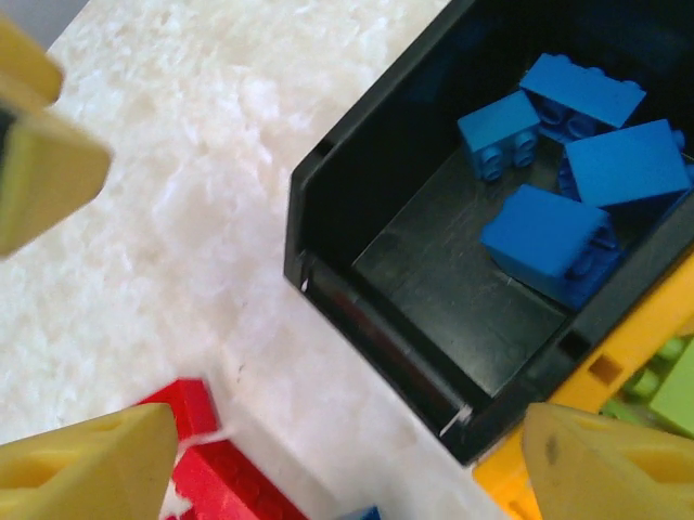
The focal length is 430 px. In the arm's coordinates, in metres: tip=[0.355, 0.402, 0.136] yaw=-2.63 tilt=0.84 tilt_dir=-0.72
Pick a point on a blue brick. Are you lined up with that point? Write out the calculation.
Blue brick: pixel (581, 103)
Where the gripper would land if lowered straight down: (425, 417)
Offset right in the picture ≈ 0.077 m
Offset up in the picture ≈ 0.127 m
Picture right, in the arm's axes = (cos(yaw), sin(yaw)) = (cos(-2.63), sin(-2.63)) = (-0.872, -0.490)
Picture up, in the arm's axes = (-sin(yaw), cos(yaw)) = (0.490, -0.872)
Move = offset right · picture right + offset up · picture up = 0.077 · (-0.872, -0.490) + 0.127 · (0.490, -0.872) = (-0.005, -0.148) m
Target = tip + move = (0.355, 0.402) + (-0.005, -0.148) = (0.350, 0.254) m
Distance to move = √((-0.005)² + (-0.148)²) = 0.148 m
Lined up (within 0.02 m)? 0.148 ≥ 0.02, so no
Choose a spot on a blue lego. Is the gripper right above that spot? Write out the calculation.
Blue lego: pixel (550, 241)
Where the gripper would land if lowered straight down: (425, 417)
Offset right in the picture ≈ 0.055 m
Offset up in the picture ≈ 0.065 m
Picture right, in the arm's axes = (cos(yaw), sin(yaw)) = (cos(-2.63), sin(-2.63)) = (-0.872, -0.490)
Picture up, in the arm's axes = (-sin(yaw), cos(yaw)) = (0.490, -0.872)
Move = offset right · picture right + offset up · picture up = 0.055 · (-0.872, -0.490) + 0.065 · (0.490, -0.872) = (-0.016, -0.084) m
Target = tip + move = (0.355, 0.402) + (-0.016, -0.084) = (0.339, 0.318) m
Distance to move = √((-0.016)² + (-0.084)²) = 0.086 m
Lined up (within 0.02 m)? 0.086 ≥ 0.02, so no
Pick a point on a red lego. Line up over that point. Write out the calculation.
Red lego: pixel (215, 476)
Where the gripper would land if lowered straight down: (425, 417)
Offset right in the picture ≈ -0.101 m
Offset up in the picture ≈ -0.026 m
Picture right, in the arm's axes = (cos(yaw), sin(yaw)) = (cos(-2.63), sin(-2.63)) = (-0.872, -0.490)
Picture up, in the arm's axes = (-sin(yaw), cos(yaw)) = (0.490, -0.872)
Move = offset right · picture right + offset up · picture up = -0.101 · (-0.872, -0.490) + (-0.026) · (0.490, -0.872) = (0.075, 0.072) m
Target = tip + move = (0.355, 0.402) + (0.075, 0.072) = (0.430, 0.474) m
Distance to move = √(0.075² + 0.072²) = 0.104 m
Lined up before moving (within 0.02 m)? 0.104 ≥ 0.02, so no
